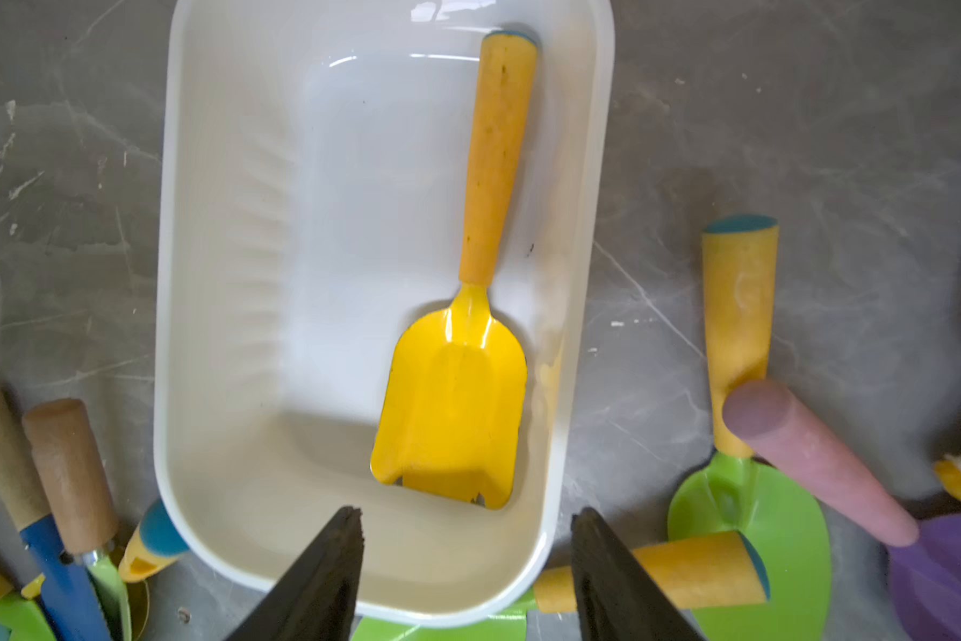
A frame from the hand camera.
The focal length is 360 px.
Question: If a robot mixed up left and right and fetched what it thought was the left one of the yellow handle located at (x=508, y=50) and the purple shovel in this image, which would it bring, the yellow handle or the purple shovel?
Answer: The purple shovel.

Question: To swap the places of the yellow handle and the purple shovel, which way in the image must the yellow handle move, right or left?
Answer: Right.

